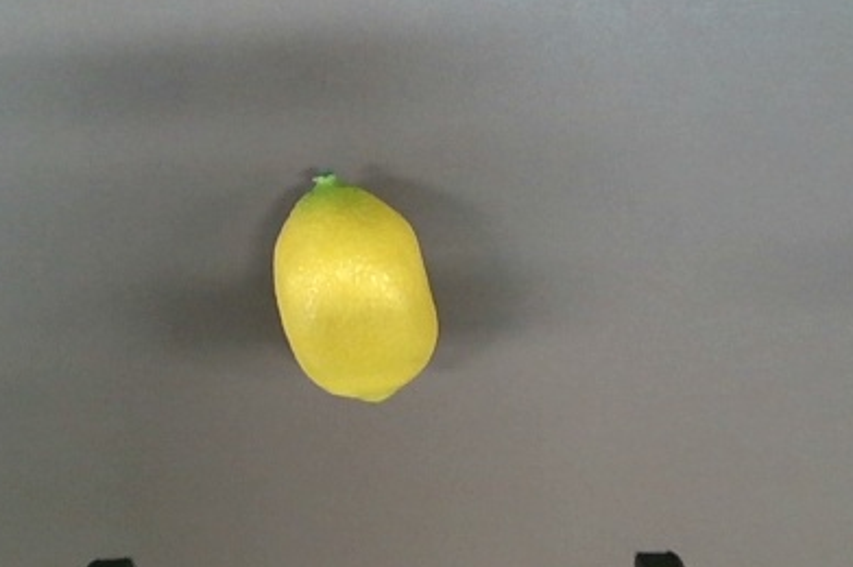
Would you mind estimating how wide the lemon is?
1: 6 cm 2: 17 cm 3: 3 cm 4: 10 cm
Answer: 1
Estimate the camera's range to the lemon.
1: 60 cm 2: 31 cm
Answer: 2
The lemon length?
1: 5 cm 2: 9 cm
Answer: 2
